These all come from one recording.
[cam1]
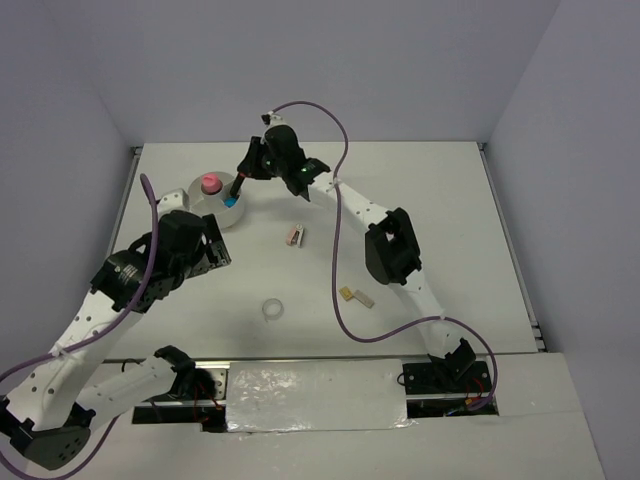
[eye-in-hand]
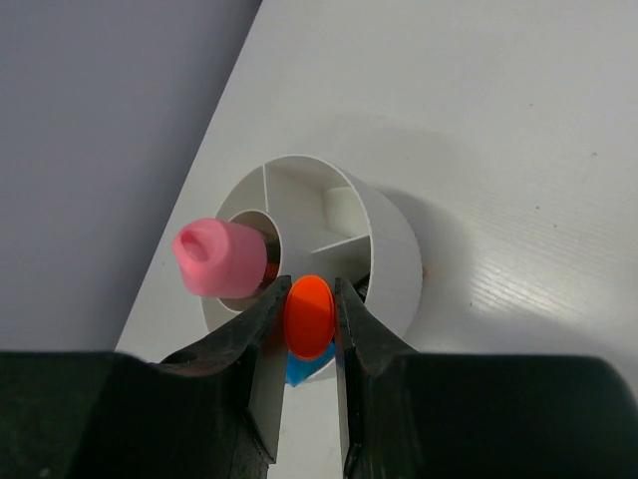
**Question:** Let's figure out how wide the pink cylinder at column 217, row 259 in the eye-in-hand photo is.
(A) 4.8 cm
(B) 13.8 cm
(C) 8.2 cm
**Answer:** (A)

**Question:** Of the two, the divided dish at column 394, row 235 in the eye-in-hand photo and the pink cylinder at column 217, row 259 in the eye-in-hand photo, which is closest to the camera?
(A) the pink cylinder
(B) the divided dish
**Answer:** (A)

